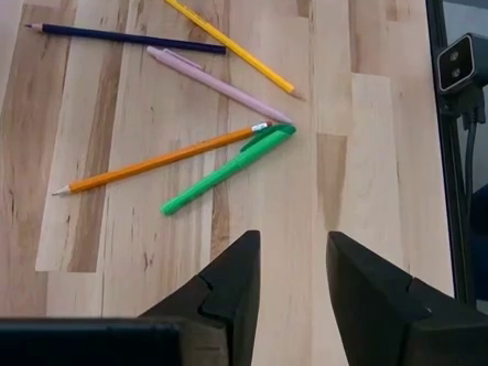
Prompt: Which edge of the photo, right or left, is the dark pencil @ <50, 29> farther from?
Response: right

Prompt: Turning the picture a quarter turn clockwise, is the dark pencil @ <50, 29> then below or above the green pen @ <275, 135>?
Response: above

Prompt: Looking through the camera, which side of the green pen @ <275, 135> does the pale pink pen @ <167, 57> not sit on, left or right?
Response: right

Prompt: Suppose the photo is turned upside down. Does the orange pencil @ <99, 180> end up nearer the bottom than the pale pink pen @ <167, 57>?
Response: no

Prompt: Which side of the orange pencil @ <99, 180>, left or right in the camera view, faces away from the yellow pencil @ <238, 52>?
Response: left

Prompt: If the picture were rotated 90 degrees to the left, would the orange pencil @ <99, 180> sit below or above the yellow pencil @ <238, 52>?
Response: below

